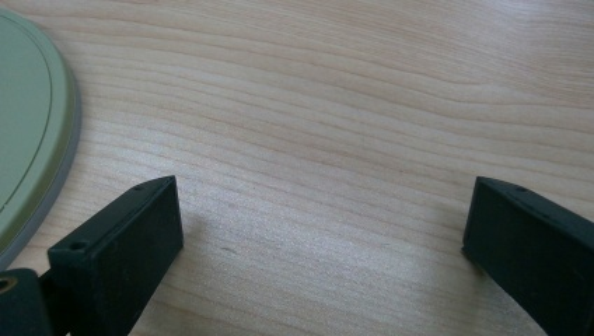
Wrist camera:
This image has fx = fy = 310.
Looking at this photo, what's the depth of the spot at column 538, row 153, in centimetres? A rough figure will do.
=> 11 centimetres
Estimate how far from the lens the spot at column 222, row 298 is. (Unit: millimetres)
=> 88 millimetres
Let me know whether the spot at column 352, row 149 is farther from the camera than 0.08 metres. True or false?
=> True
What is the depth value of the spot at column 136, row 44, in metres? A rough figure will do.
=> 0.13 metres
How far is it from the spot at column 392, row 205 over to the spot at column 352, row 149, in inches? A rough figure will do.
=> 1 inch
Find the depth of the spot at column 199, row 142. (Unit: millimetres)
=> 112 millimetres
